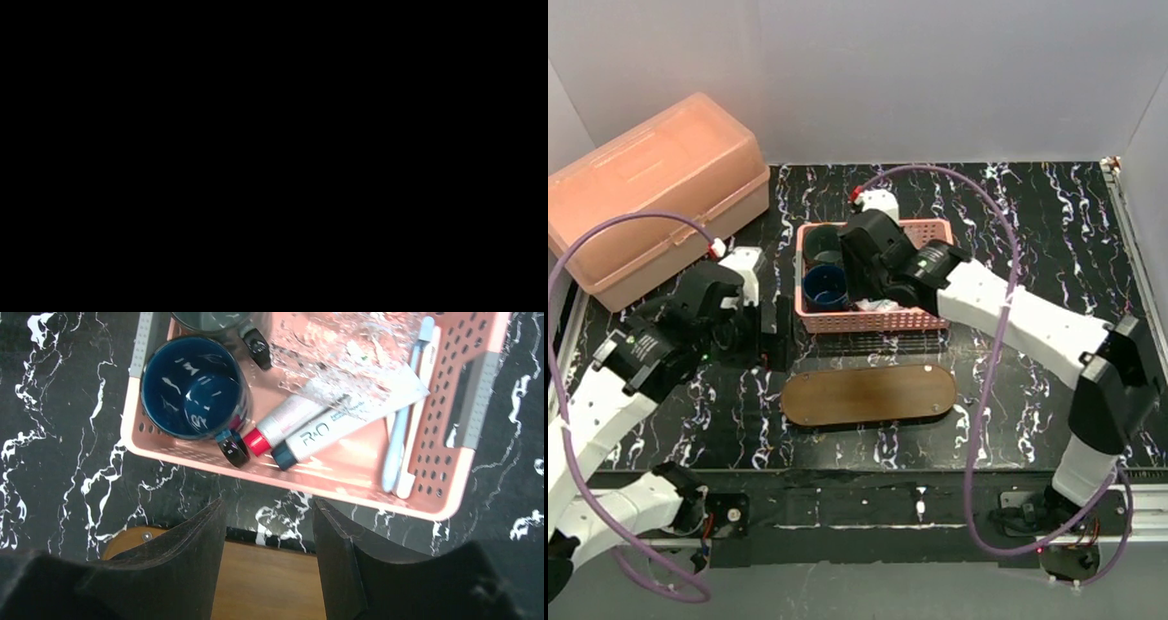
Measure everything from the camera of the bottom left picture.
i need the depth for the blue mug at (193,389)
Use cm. 31 cm from the camera.
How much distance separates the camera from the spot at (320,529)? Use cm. It's 13 cm away.
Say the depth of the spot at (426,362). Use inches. Maybe 12 in.
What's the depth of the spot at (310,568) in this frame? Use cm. Maybe 30 cm.
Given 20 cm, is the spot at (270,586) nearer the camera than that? No
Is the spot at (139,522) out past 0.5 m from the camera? No
